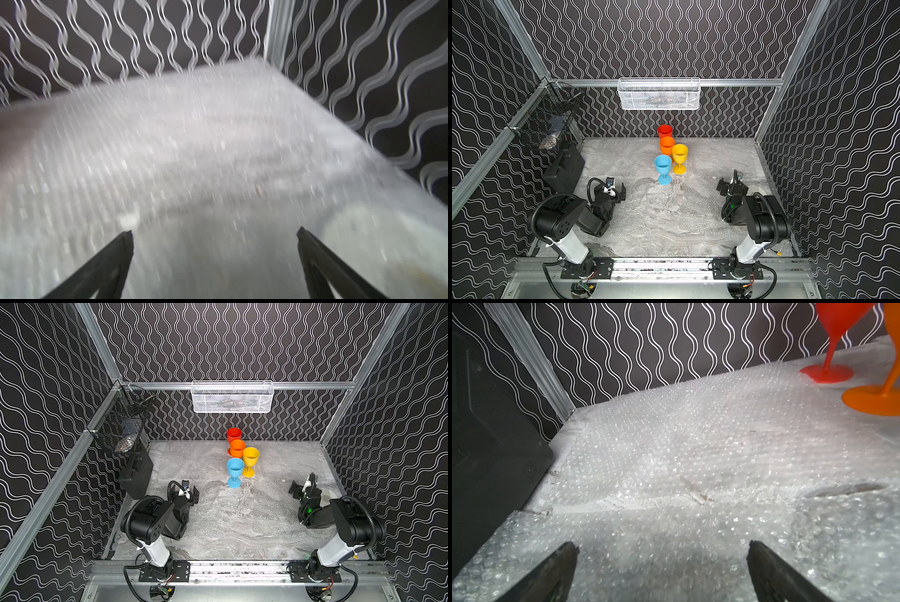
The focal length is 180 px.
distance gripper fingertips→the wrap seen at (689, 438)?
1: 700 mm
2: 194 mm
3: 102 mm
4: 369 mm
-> 2
